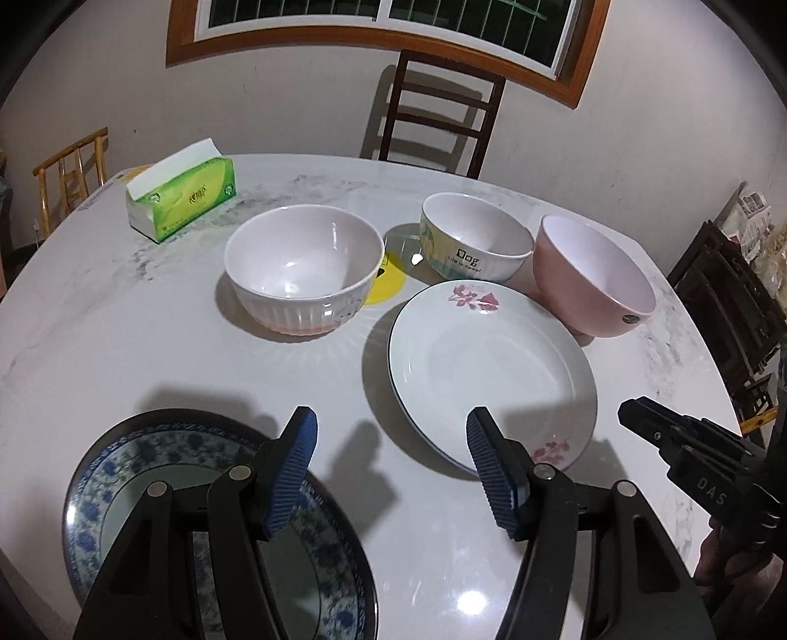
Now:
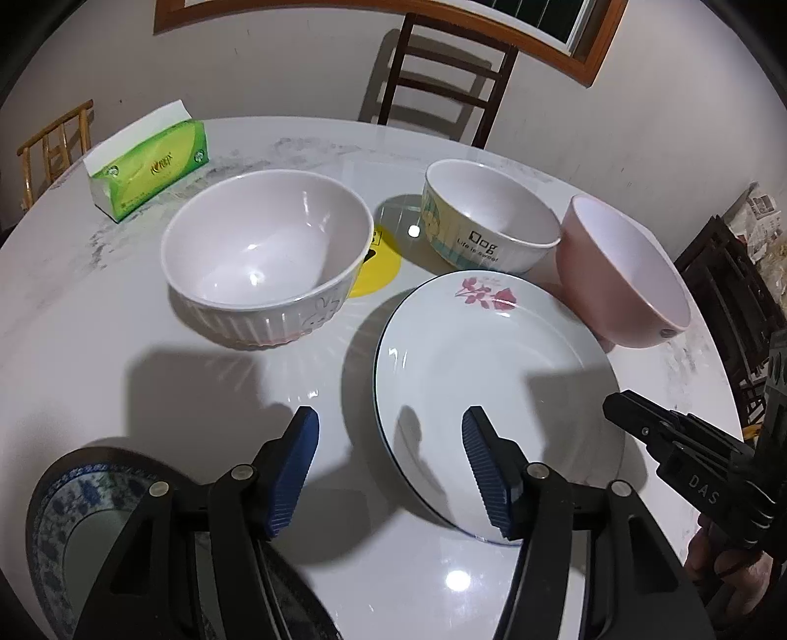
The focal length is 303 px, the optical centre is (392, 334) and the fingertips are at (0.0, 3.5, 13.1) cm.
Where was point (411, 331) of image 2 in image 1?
[414, 325]
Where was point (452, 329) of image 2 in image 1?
[446, 326]
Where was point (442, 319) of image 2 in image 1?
[440, 318]
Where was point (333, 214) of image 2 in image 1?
[353, 240]
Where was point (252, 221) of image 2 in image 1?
[289, 244]
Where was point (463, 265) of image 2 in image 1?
[454, 276]
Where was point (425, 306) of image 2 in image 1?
[425, 308]
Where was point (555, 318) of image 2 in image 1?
[533, 316]
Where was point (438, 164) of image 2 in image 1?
[432, 197]
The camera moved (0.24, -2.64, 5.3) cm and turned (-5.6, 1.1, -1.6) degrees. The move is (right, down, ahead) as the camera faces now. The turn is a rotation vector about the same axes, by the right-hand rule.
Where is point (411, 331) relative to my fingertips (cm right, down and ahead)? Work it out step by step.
Match in image 1: (414, 325)
Lens distortion: small
Without the rotation = (414, 325) rotated by (5.6, -1.1, 1.6) degrees = (409, 296)
Disparity in y = 296 - 331 = -35 px
Pixels from centre = 296 - 334 = -38 px
Depth = (focal length × move down - pixels from centre × move ahead) / disparity = (303 × (-2.64) - (-38) × 5.3) / (-35) = (-799.92 - (-201.4)) / (-35) = -598.52 / (-35) = 17.1 cm
Right of the camera = (x - centre x) × depth / focal length = (411 - 392) × 17.1 / 303 = 1.1 cm
Down from the camera = (y - centre y) × depth / focal length = (331 - 334) × 17.1 / 303 = -0.2 cm
Offset = (right, down, depth) - fingertips = (1.1, -0.2, 17.1) - (0.0, 3.5, 13.1) = (1.1, -3.7, 4.0) cm
Between the fingers? no
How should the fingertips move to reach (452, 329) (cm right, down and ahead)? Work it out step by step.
Match in image 1: (446, 326)
Lens distortion: small
Without the rotation = (446, 326) rotated by (5.6, -1.1, 1.6) degrees = (441, 298)
Disparity in y = 298 - 329 = -31 px
Pixels from centre = 298 - 334 = -36 px
Depth = (focal length × move down - pixels from centre × move ahead) / disparity = (303 × (-2.64) - (-36) × 5.3) / (-31) = (-799.92 - (-190.8)) / (-31) = -609.12 / (-31) = 19.6 cm
Right of the camera = (x - centre x) × depth / focal length = (452 - 392) × 19.6 / 303 = 3.9 cm
Down from the camera = (y - centre y) × depth / focal length = (329 - 334) × 19.6 / 303 = -0.3 cm
Offset = (right, down, depth) - fingertips = (3.9, -0.3, 19.6) - (0.0, 3.5, 13.1) = (3.9, -3.8, 6.5) cm
Between the fingers? no
